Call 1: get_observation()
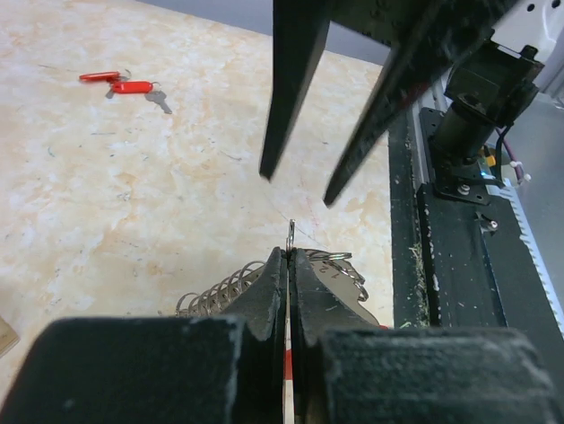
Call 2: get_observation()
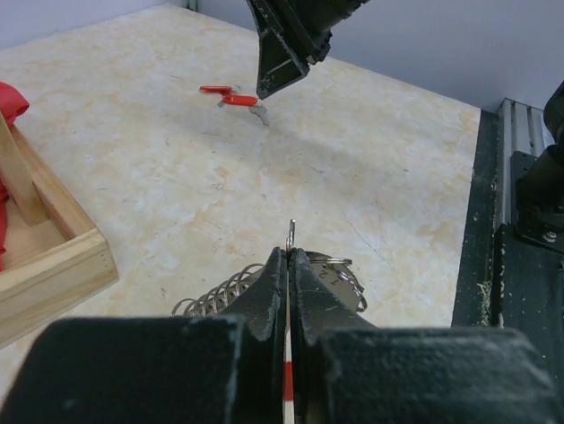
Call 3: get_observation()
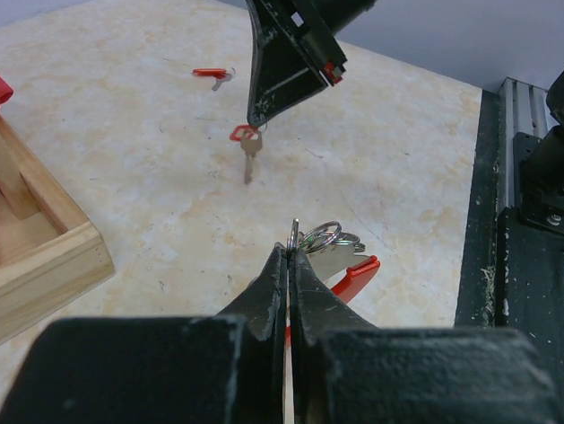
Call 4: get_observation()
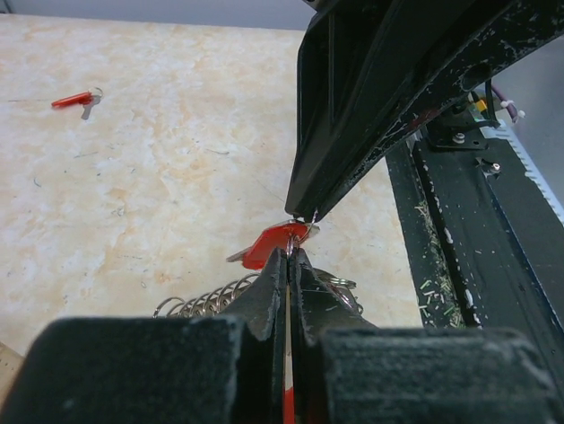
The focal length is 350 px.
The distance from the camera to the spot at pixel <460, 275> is 29.5 centimeters.
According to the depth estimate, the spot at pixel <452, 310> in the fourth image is 29.0 centimeters from the camera.
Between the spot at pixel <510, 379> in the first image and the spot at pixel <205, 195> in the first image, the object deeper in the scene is the spot at pixel <205, 195> in the first image.
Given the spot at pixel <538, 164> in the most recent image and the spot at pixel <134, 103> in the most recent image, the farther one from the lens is the spot at pixel <134, 103> in the most recent image.
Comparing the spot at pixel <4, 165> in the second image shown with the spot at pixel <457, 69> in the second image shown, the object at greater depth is the spot at pixel <457, 69> in the second image shown.
